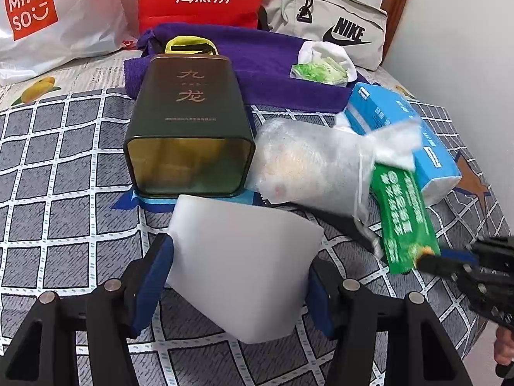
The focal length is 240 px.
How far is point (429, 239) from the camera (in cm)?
13.9
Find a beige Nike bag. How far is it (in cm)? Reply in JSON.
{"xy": [328, 21], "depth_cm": 38.2}
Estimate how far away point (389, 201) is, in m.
0.17
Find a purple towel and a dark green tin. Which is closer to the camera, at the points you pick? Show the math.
Purple towel: at (266, 62), depth ~ 34.9 cm
Dark green tin: at (189, 124), depth ~ 13.7 cm
Compare the depths: 13.7 < 34.9
Answer: dark green tin
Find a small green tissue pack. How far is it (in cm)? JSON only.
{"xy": [317, 71], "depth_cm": 29.1}
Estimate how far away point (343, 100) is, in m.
0.28
